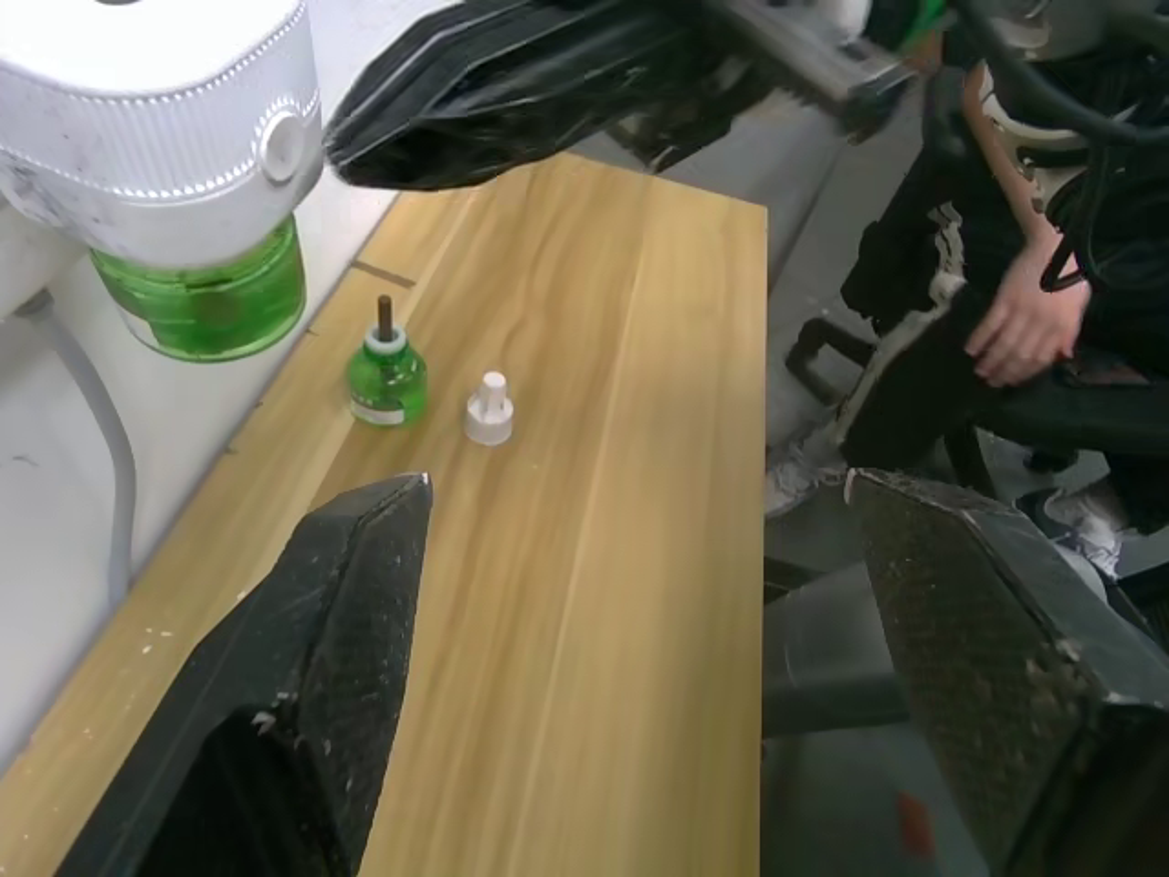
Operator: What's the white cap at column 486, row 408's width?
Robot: 2.5 cm
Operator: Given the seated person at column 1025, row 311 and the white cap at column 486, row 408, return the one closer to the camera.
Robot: the white cap
